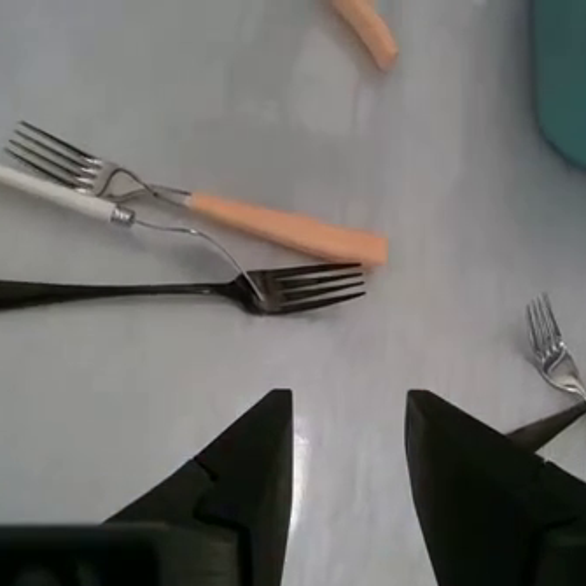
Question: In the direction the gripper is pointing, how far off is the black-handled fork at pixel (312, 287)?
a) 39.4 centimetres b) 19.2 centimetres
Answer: b) 19.2 centimetres

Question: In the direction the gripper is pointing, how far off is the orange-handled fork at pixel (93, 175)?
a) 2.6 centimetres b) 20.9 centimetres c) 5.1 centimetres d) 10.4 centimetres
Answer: b) 20.9 centimetres

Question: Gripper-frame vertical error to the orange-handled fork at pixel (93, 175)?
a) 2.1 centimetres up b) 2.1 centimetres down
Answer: a) 2.1 centimetres up

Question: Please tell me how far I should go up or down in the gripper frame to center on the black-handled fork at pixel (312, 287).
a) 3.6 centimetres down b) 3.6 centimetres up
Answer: a) 3.6 centimetres down

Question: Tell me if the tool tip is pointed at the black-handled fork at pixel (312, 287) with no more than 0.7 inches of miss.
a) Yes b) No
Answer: b) No

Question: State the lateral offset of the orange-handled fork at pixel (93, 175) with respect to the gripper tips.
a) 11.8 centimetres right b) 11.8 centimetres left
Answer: b) 11.8 centimetres left

